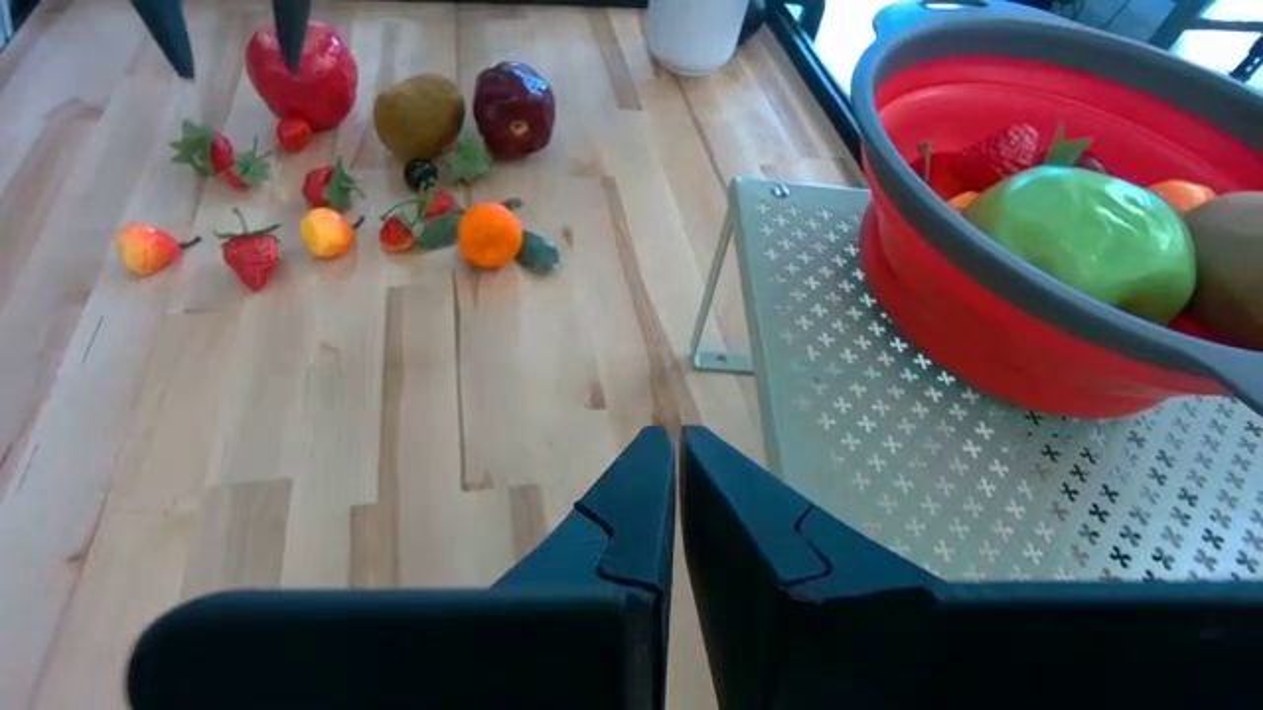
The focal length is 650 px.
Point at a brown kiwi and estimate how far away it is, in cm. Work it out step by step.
Pixel: (417, 113)
Edges: (379, 138), (463, 99)
Size in pixels = sqrt((463 - 379)^2 + (138 - 99)^2) = 93 px
Real size: about 7.1 cm
Depth = focal length * real size / size in pixels = 650 * 7.1 / 93 = 49.6 cm
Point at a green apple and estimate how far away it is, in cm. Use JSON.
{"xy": [1076, 235], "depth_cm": 20.8}
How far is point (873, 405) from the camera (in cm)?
24.3
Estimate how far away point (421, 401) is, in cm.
37.8
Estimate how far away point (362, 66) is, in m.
0.584
